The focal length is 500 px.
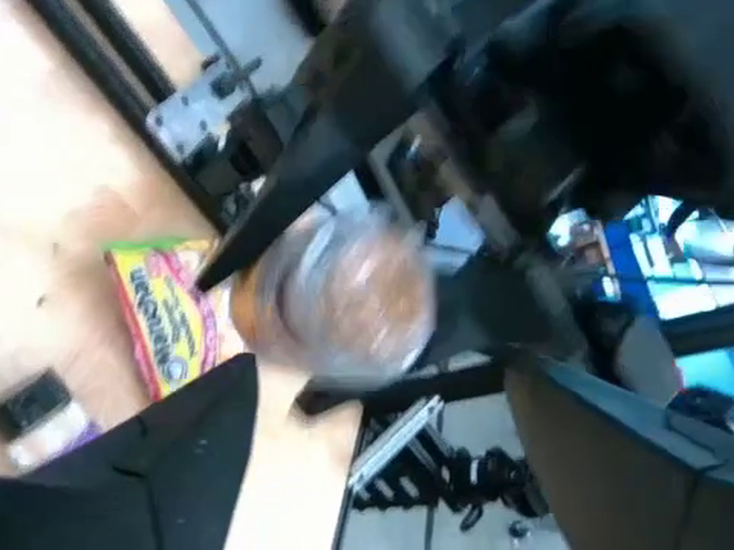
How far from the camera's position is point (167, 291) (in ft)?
1.278

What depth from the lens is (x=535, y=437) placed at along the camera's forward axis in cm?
9.6

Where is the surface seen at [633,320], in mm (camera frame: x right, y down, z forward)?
(79, 14, 153)

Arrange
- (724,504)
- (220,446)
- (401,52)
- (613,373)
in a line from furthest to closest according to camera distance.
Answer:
1. (613,373)
2. (401,52)
3. (220,446)
4. (724,504)

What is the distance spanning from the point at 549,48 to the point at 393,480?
0.710 m

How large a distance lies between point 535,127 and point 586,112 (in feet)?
0.048

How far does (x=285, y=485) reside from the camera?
0.494 m

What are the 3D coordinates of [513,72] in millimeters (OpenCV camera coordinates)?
(37, -52, 130)

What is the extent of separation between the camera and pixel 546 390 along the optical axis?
0.091m

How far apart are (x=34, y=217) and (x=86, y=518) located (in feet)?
1.259

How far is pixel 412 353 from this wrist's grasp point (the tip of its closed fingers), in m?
0.013

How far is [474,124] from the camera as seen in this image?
0.140 meters

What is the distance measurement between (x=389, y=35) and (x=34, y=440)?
0.973 feet

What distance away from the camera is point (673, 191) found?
0.392 ft

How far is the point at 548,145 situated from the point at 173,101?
0.452m

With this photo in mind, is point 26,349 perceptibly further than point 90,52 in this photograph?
No

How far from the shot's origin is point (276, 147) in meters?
0.472

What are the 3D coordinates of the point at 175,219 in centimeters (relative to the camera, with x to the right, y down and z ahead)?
(-18.8, -5.4, 47.2)

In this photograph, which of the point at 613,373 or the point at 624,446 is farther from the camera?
the point at 613,373

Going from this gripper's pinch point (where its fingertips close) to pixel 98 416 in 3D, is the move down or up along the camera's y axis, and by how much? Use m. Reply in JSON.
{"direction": "down", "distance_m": 0.084}

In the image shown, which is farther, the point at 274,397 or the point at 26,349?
the point at 274,397

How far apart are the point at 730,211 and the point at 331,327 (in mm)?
83

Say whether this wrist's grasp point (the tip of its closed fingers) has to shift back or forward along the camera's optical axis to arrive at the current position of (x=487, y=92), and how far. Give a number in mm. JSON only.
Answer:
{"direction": "forward", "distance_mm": 27}

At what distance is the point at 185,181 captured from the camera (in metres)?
0.483

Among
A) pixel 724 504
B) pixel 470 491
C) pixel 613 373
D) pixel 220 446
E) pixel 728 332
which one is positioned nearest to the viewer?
pixel 724 504

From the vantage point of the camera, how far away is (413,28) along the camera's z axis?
124 mm

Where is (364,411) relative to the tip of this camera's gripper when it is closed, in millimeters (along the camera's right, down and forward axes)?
(-7, 162, 551)
